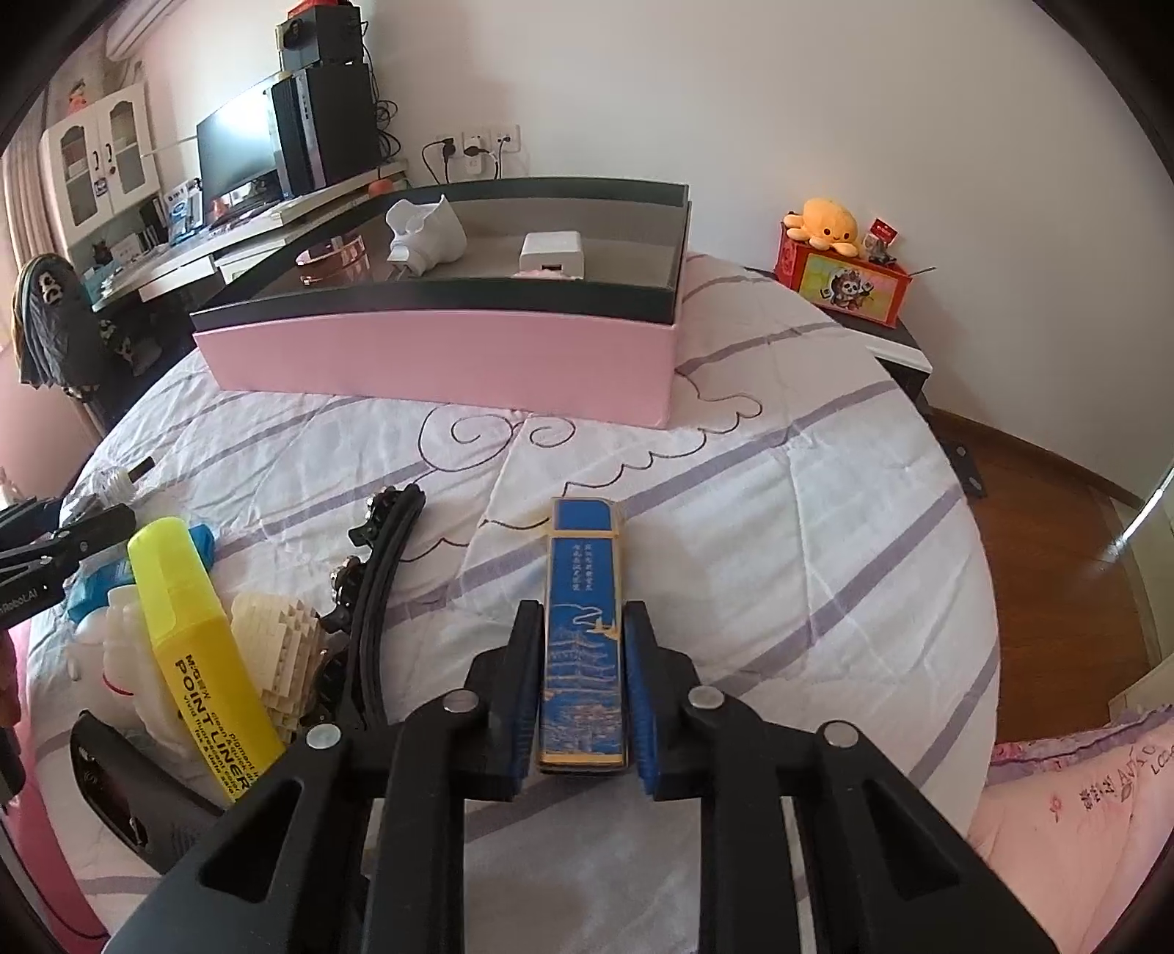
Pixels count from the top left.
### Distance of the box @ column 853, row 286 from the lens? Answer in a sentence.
That's 87.0 cm.

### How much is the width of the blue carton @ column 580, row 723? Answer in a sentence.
My estimate is 1.7 cm.

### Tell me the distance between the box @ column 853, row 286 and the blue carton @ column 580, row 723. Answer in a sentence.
My estimate is 118.4 cm.

